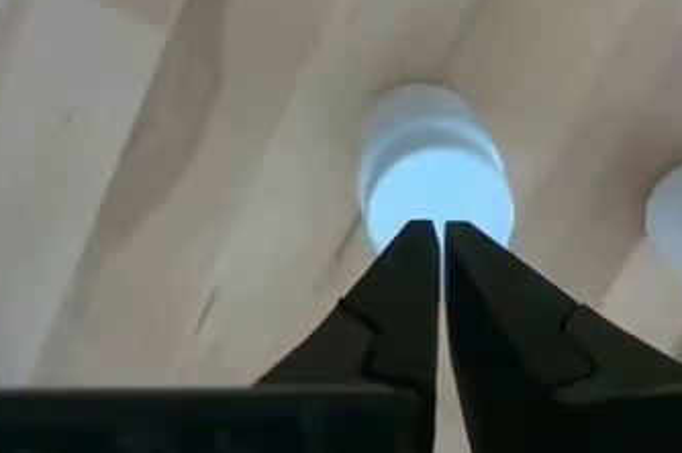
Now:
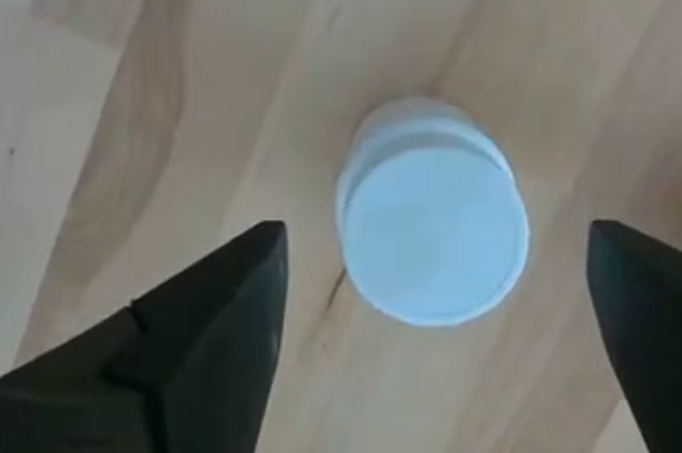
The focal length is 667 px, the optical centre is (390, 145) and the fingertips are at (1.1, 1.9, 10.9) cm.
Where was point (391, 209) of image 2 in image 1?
[407, 195]
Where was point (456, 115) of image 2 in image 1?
[458, 108]
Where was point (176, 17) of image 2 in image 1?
[218, 2]
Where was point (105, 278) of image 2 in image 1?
[145, 231]
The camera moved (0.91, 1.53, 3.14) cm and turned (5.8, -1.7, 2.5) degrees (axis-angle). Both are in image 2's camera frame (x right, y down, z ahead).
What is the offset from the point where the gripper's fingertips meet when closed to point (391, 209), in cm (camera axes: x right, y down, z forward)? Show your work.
Match in image 1: (407, 195)
Lens distortion: small
Without the rotation = (407, 195) rotated by (-5.8, 1.7, -2.5) degrees = (431, 263)
Disparity in y = 263 - 209 = 54 px
Pixels from centre = 263 - 145 = 118 px
Depth = (focal length * move down - pixels from centre * move ahead) / disparity = (667 * 1.53 - 118 * 3.14) / 54 = (1020.51 - 370.52) / 54 = 649.99 / 54 = 12.0 cm
Right of the camera = (x - centre x) * depth / focal length = (391 - 390) * 12.0 / 667 = 0.0 cm
Down from the camera = (y - centre y) * depth / focal length = (209 - 145) * 12.0 / 667 = 1.2 cm
Offset = (right, down, depth) - fingertips = (0.0, 1.2, 12.0) - (1.1, 1.9, 10.9) = (-1.1, -0.7, 1.1) cm
Is that point where the fingertips would close? maybe
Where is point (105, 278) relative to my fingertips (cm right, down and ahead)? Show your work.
Match in image 1: (145, 231)
Lens distortion: small
Without the rotation = (145, 231) rotated by (-5.8, 1.7, -2.5) degrees = (168, 310)
Disparity in x = 168 - 105 = 63 px
Pixels from centre = 168 - 390 = -222 px
Depth = (focal length * move right - pixels from centre * move ahead) / disparity = (667 * 0.91 - (-222) * 3.14) / 63 = (606.97 - (-697.08)) / 63 = 1304.05 / 63 = 20.7 cm
Right of the camera = (x - centre x) * depth / focal length = (105 - 390) * 20.7 / 667 = -8.8 cm
Down from the camera = (y - centre y) * depth / focal length = (278 - 145) * 20.7 / 667 = 4.1 cm
Offset = (right, down, depth) - fingertips = (-8.8, 4.1, 20.7) - (1.1, 1.9, 10.9) = (-9.9, 2.2, 9.8) cm
Is that point where the fingertips would close? no
